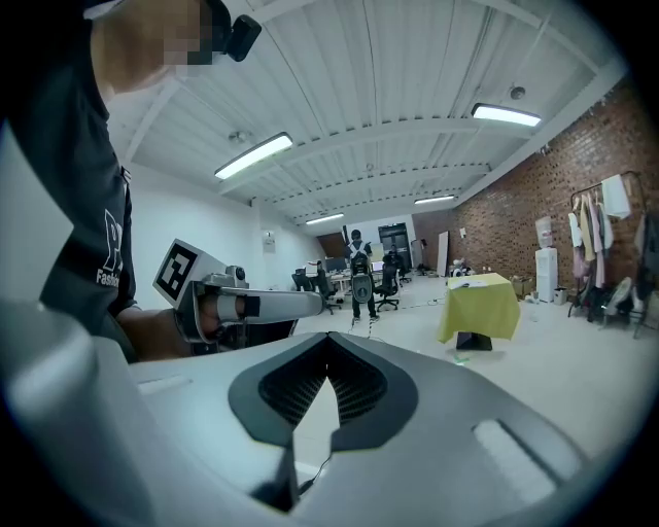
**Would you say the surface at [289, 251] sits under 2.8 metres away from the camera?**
no

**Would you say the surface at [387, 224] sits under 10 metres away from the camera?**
yes

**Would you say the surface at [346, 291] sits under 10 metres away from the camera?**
yes

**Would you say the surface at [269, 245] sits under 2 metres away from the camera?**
no

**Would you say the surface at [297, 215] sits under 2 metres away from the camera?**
no

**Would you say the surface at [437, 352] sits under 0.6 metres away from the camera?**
no

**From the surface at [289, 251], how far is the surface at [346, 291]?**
2.07 metres

